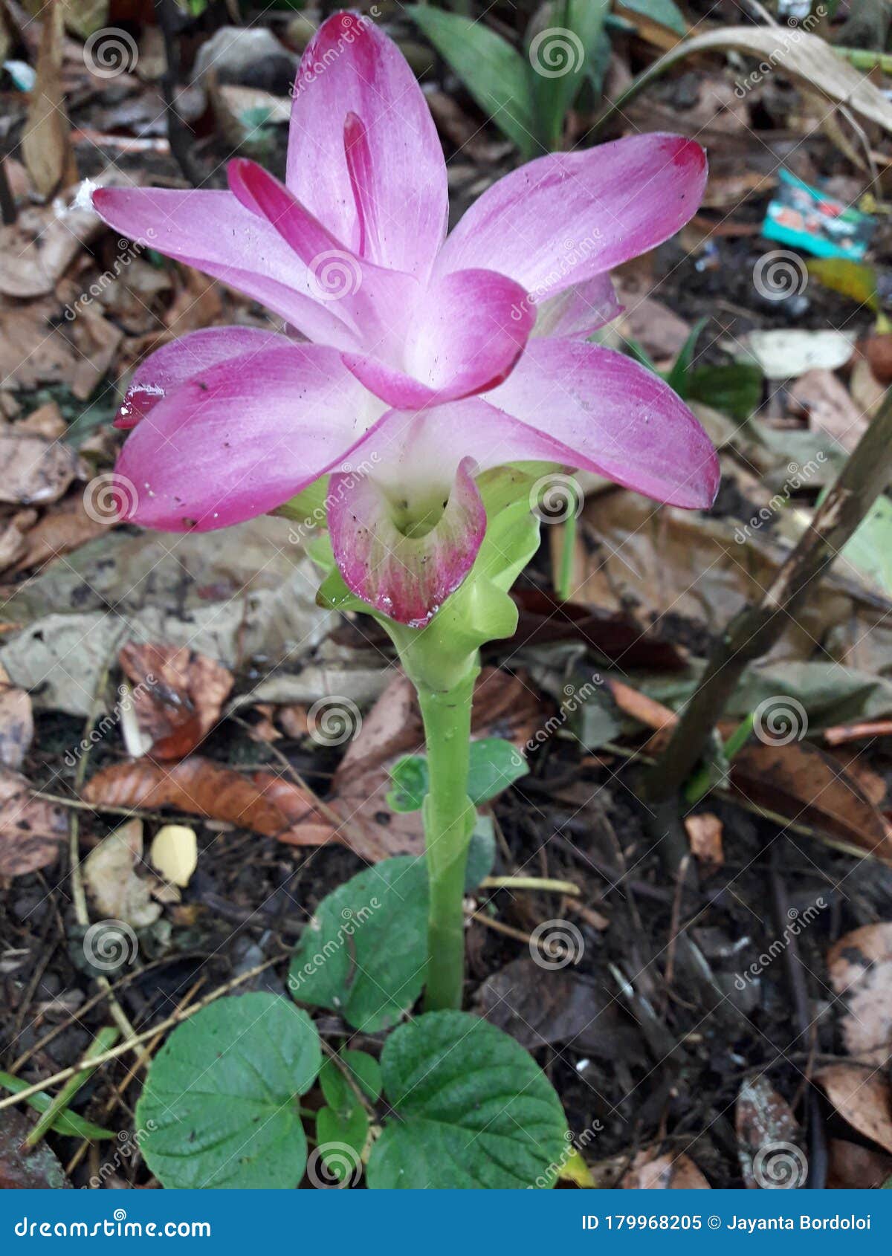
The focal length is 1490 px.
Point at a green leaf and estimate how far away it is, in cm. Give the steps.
Pixel: (231, 1097)
Edge pixels: (183, 1187), (282, 999)
Apparent size = √((282 - 183)² + (1187 - 999)²) = 212 px
Actual size ≈ 4.3 cm
Distance = focal length × actual size / apparent size = 1490 × 4.3 / 212 = 30.2 cm
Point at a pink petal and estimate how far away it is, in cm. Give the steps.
Pixel: (580, 212)
Edge pixels: (438, 263), (704, 167)
Apparent size = √((704 - 438)² + (263 - 167)²) = 283 px
Actual size ≈ 4.6 cm
Distance = focal length × actual size / apparent size = 1490 × 4.6 / 283 = 24.2 cm
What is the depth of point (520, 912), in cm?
37.5
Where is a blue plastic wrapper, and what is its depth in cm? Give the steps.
Pixel: (815, 221)
Edge pixels: (770, 202), (868, 244)
Apparent size = √((868 - 770)² + (244 - 202)²) = 107 px
Actual size ≈ 4.2 cm
Distance = focal length × actual size / apparent size = 1490 × 4.2 / 107 = 58.5 cm
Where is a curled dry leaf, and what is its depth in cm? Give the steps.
Pixel: (215, 797)
Edge pixels: (92, 777), (340, 838)
Apparent size = √((340 - 92)² + (838 - 777)²) = 255 px
Actual size ≈ 6.6 cm
Distance = focal length × actual size / apparent size = 1490 × 6.6 / 255 = 38.6 cm
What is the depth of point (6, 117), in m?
0.561
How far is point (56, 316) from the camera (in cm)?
49.5
